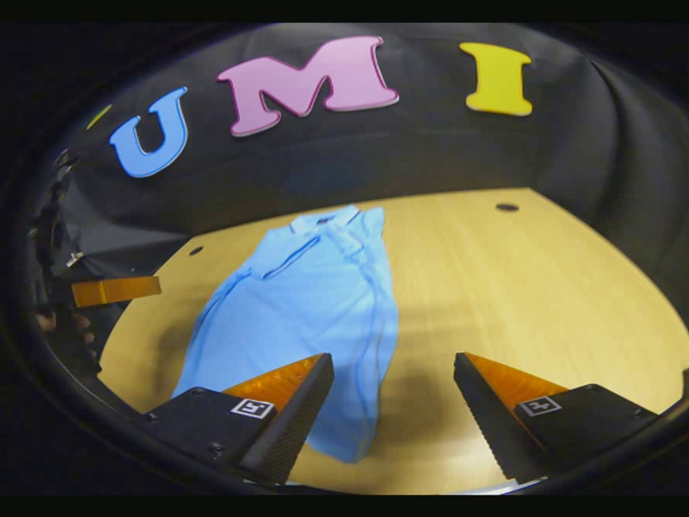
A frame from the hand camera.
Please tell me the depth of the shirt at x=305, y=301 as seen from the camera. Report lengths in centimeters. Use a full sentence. Seen from the camera, the shirt at x=305, y=301 lies at a depth of 34.3cm.
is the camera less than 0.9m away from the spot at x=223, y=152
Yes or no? Yes.
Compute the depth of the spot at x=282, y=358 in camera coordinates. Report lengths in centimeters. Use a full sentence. The camera is separated from the spot at x=282, y=358 by 25.9cm.
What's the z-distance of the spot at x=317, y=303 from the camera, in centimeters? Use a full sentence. The z-distance from the camera to the spot at x=317, y=303 is 33.3cm.
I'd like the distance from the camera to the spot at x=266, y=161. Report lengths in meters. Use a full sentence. The spot at x=266, y=161 has a depth from the camera of 0.530m.
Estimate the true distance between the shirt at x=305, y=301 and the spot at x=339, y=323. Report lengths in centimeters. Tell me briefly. Straight-line distance, the shirt at x=305, y=301 to the spot at x=339, y=323: 7.7cm.
